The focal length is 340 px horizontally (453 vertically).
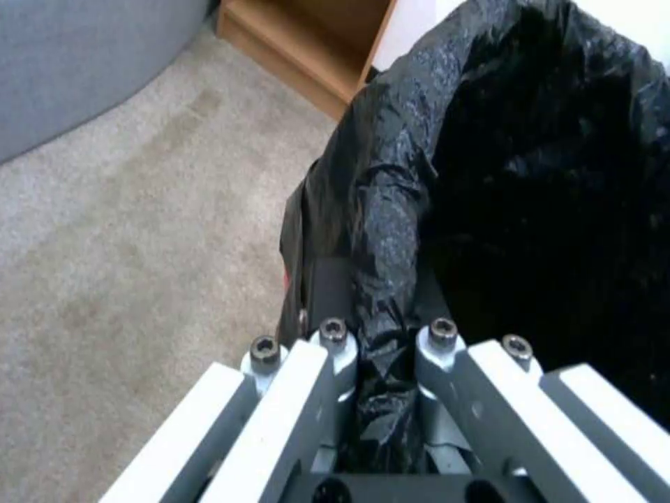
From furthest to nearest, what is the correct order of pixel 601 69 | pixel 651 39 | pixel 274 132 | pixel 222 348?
pixel 651 39
pixel 274 132
pixel 222 348
pixel 601 69

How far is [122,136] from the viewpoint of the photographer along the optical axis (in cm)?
58.2

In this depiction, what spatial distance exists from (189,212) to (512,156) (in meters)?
0.51

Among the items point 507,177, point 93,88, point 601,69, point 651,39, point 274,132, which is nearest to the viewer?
point 601,69

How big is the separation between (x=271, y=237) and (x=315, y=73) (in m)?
0.43

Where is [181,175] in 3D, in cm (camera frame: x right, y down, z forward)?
(-27.0, -9.9, 59.6)

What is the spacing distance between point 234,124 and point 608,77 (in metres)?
0.69

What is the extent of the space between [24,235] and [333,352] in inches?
20.46

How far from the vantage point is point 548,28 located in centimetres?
15.1

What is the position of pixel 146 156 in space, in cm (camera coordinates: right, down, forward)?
(-32.5, -12.3, 58.5)

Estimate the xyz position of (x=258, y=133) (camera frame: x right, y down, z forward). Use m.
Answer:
(-0.173, -0.198, 0.763)

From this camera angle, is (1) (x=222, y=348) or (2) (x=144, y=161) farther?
(2) (x=144, y=161)

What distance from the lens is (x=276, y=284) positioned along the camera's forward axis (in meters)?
0.57

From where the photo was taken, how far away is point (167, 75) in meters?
0.72

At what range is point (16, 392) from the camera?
0.35 meters

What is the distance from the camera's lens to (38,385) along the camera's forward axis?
36.1 cm

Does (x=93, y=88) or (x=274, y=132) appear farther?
(x=274, y=132)

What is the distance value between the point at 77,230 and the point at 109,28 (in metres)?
0.24

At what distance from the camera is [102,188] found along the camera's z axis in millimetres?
513

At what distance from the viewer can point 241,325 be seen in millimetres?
505

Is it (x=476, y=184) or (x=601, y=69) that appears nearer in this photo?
(x=601, y=69)

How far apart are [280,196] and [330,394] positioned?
2.024ft

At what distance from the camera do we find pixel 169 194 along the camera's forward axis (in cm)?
56.6
